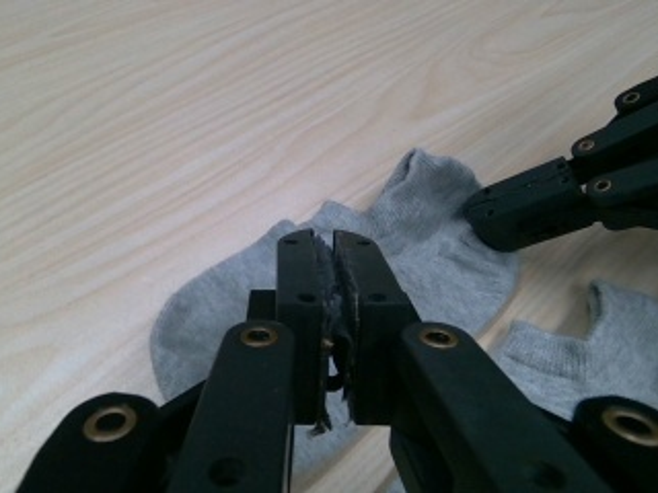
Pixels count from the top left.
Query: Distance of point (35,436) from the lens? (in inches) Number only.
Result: 5.2
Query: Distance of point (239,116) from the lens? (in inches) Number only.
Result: 9.1
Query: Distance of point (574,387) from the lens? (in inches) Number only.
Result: 6.2
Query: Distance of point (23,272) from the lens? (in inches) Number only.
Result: 6.4
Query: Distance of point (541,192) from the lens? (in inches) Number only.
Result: 6.6
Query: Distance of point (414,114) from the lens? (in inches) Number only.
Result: 9.8
